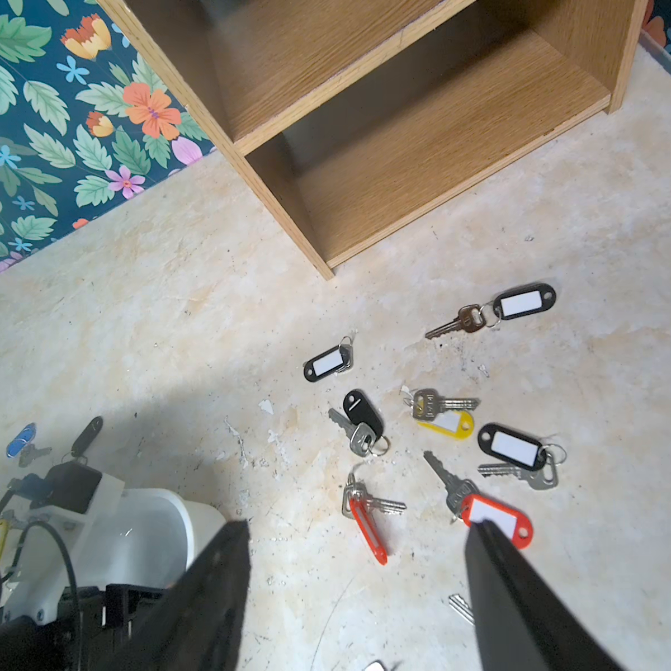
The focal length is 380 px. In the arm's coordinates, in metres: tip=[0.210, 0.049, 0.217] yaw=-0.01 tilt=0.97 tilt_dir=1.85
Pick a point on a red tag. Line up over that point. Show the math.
Red tag: pixel (481, 509)
Going straight down, the gripper lands at: (462, 531)
Gap right in the image ≈ 0.015 m
Gap up in the image ≈ 0.013 m
Image right, in the arm's axes = (cos(yaw), sin(yaw)) = (cos(-0.01), sin(-0.01)) = (1.000, -0.010)
Image up, in the arm's axes = (-sin(yaw), cos(yaw)) = (0.010, 1.000)
Move = gap right · image right + gap up · image up = 0.015 · (1.000, -0.010) + 0.013 · (0.010, 1.000) = (0.015, 0.013) m
New position = tip + move = (0.210, 0.049) + (0.015, 0.013) = (0.225, 0.062) m
Distance to move = √(0.015² + 0.013²) = 0.01985 m
Lined up already (within 0.02 m)? 0.01985 < 0.02, so yes
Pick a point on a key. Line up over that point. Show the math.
Key: pixel (469, 320)
Going straight down, the gripper lands at: (462, 531)
Gap right in the image ≈ 0.026 m
Gap up in the image ≈ 0.153 m
Image right, in the arm's axes = (cos(yaw), sin(yaw)) = (cos(-0.01), sin(-0.01)) = (1.000, -0.010)
Image up, in the arm's axes = (-sin(yaw), cos(yaw)) = (0.010, 1.000)
Move = gap right · image right + gap up · image up = 0.026 · (1.000, -0.010) + 0.153 · (0.010, 1.000) = (0.028, 0.153) m
New position = tip + move = (0.210, 0.049) + (0.028, 0.153) = (0.238, 0.202) m
Distance to move = √(0.028² + 0.153²) = 0.156 m
Lined up already (within 0.02 m)? 0.156 ≥ 0.02, so no
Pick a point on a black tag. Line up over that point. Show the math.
Black tag: pixel (361, 413)
Going straight down, the gripper lands at: (462, 531)
Gap right in the image ≈ -0.074 m
Gap up in the image ≈ 0.086 m
Image right, in the arm's axes = (cos(yaw), sin(yaw)) = (cos(-0.01), sin(-0.01)) = (1.000, -0.010)
Image up, in the arm's axes = (-sin(yaw), cos(yaw)) = (0.010, 1.000)
Move = gap right · image right + gap up · image up = -0.074 · (1.000, -0.010) + 0.086 · (0.010, 1.000) = (-0.073, 0.087) m
New position = tip + move = (0.210, 0.049) + (-0.073, 0.087) = (0.137, 0.136) m
Distance to move = √((-0.073)² + 0.087²) = 0.114 m
Lined up already (within 0.02 m)? 0.114 ≥ 0.02, so no
